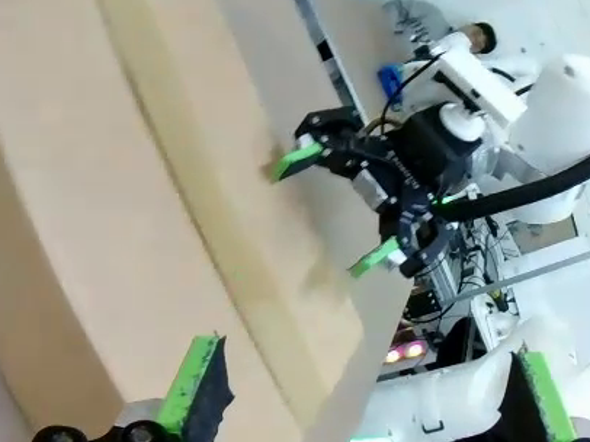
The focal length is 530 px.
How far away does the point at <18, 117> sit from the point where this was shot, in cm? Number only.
21.2
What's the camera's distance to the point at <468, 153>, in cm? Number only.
41.1
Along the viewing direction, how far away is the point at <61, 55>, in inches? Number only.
9.7
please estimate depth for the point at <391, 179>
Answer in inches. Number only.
16.2
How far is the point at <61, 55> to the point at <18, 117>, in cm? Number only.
5.0
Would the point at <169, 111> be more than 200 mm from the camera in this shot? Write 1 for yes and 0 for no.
1
